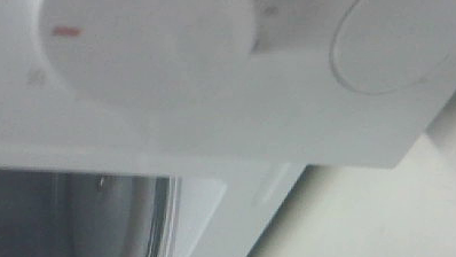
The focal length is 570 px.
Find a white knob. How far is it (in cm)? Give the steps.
Location: (142, 9)
Opposite edges: (39, 21), (254, 21)
Apparent size = 254 - 39 = 215 px
True size ≈ 3.4 cm
Distance = focal length · true size / apparent size = 570 · 3.4 / 215 = 9.0 cm
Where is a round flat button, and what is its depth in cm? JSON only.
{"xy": [400, 29], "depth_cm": 13.1}
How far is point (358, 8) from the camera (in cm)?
12.3
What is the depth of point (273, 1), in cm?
11.5
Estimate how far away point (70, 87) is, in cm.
9.9
